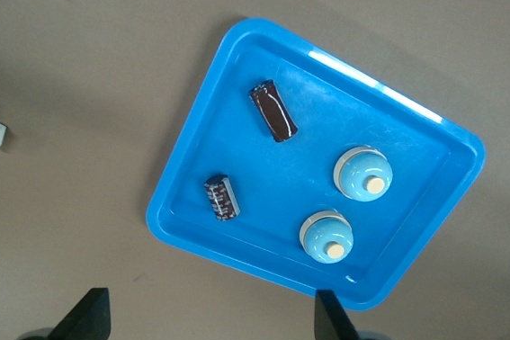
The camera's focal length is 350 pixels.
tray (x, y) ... (179,149)
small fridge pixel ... Can't see any small fridge
